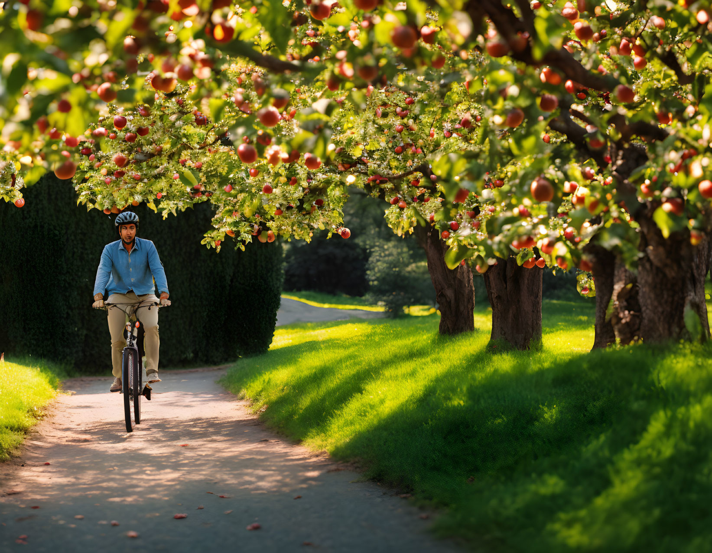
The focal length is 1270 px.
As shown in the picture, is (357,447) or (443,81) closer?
(443,81)

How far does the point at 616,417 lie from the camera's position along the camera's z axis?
8.96m

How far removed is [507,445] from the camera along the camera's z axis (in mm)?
9828

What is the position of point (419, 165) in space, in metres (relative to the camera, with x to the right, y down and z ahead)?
(0.71, -1.25, 14.16)

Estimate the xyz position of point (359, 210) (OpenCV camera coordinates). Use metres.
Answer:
(0.16, -2.70, 51.41)

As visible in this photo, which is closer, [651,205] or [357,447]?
[651,205]

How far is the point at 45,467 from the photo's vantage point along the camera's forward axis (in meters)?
11.3

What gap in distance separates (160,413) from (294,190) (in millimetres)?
4589

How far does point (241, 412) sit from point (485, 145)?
26.9 ft

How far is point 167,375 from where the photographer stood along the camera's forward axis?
1014 inches

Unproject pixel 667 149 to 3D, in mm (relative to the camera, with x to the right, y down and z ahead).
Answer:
(1883, -771, 7660)

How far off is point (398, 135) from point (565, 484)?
750cm

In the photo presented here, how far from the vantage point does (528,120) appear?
285 inches

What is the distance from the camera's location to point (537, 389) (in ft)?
36.1

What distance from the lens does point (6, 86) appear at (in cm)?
552

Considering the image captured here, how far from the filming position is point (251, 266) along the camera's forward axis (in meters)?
29.1

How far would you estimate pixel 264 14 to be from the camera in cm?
702

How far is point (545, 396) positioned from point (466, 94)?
118 inches

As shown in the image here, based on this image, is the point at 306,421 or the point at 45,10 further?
the point at 306,421

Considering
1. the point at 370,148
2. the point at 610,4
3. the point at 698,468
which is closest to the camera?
the point at 698,468

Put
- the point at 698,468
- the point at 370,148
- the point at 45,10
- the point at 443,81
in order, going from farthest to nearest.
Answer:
1. the point at 370,148
2. the point at 443,81
3. the point at 698,468
4. the point at 45,10

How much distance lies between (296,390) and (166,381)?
25.0ft

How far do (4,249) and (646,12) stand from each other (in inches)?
645
